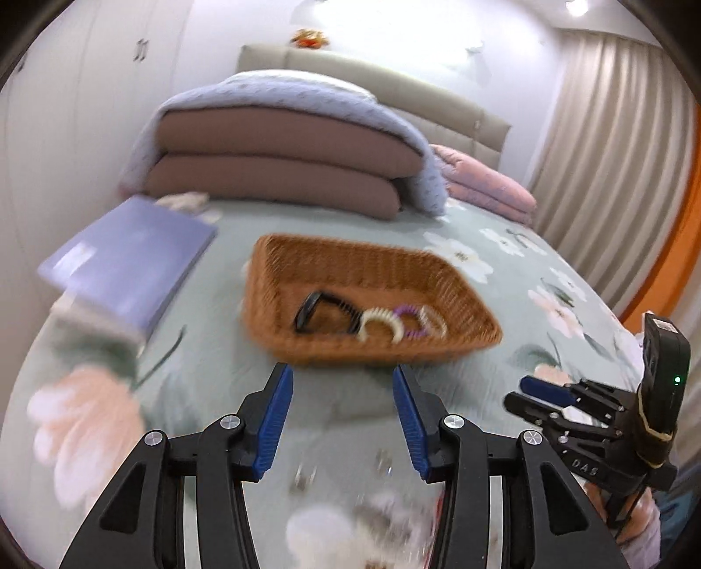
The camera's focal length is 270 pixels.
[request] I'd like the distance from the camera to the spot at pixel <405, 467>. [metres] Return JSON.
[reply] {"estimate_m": 0.206}
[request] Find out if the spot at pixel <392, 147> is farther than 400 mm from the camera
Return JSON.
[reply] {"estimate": true}
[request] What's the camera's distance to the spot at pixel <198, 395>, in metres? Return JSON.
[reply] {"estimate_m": 0.211}
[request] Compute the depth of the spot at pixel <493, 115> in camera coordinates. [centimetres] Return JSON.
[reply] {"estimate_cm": 138.8}
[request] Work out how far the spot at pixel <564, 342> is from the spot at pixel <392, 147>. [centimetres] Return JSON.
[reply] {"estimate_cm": 58.8}
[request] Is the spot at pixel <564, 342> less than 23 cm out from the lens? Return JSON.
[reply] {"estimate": false}
